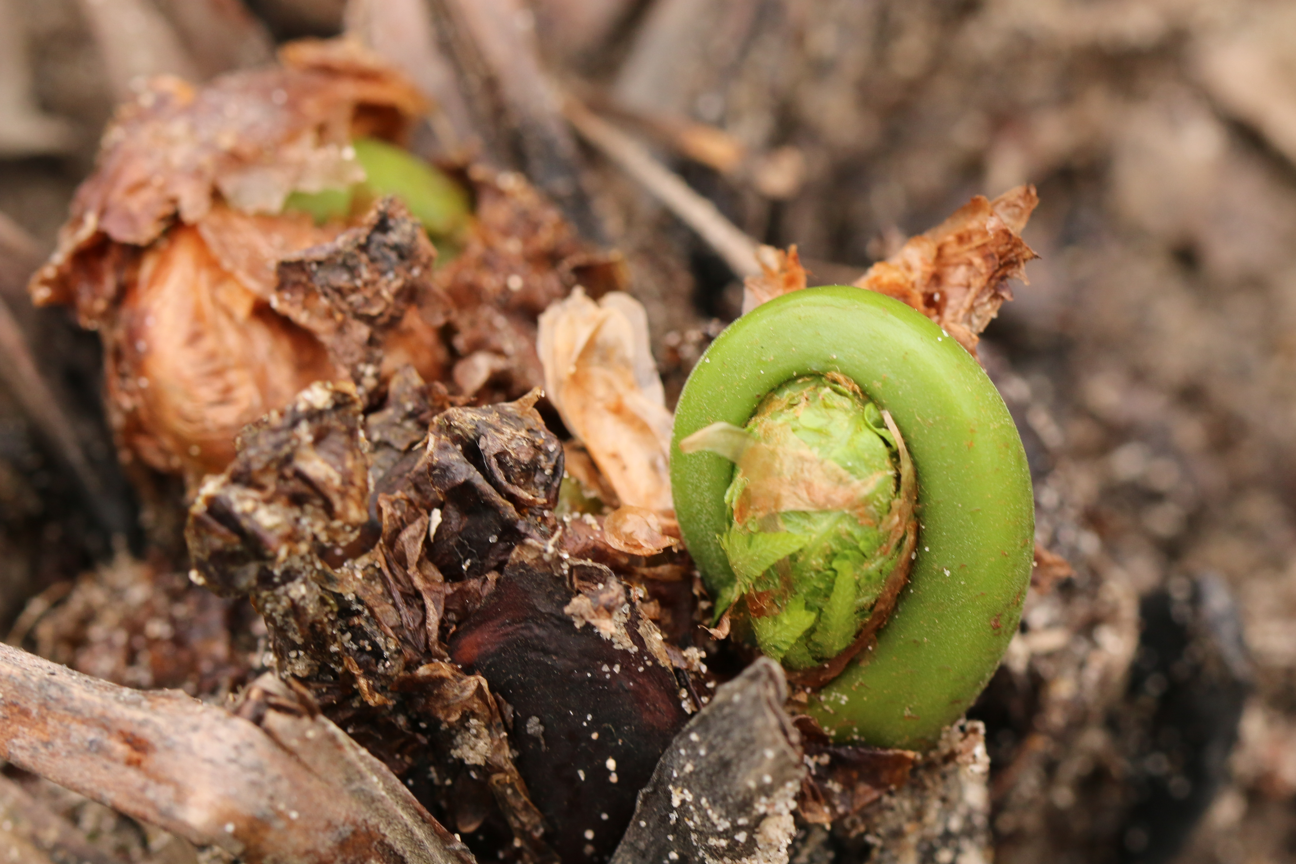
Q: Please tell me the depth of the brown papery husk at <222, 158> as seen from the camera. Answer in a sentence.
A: The brown papery husk at <222, 158> sits 4 inches from the camera.
